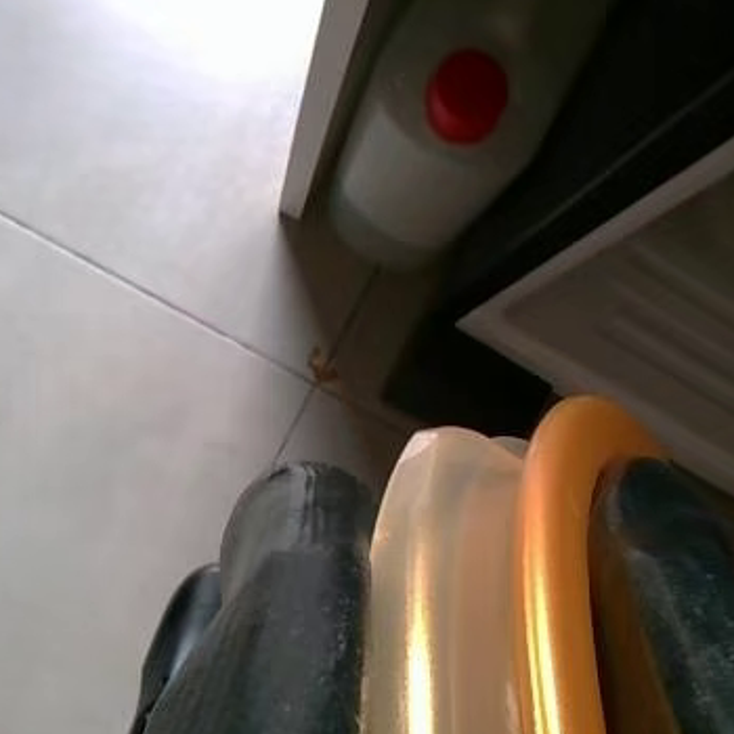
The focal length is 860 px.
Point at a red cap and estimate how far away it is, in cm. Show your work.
Pixel: (468, 87)
Opposite edges: (466, 49), (466, 143)
Span in the image = 143 - 49 = 94 px
Physical span: about 4.3 cm
Depth = focal length * physical span / span in the image = 860 * 4.3 / 94 = 39.3 cm
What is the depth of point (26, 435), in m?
0.61
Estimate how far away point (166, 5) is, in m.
0.62
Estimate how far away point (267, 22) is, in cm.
63.8
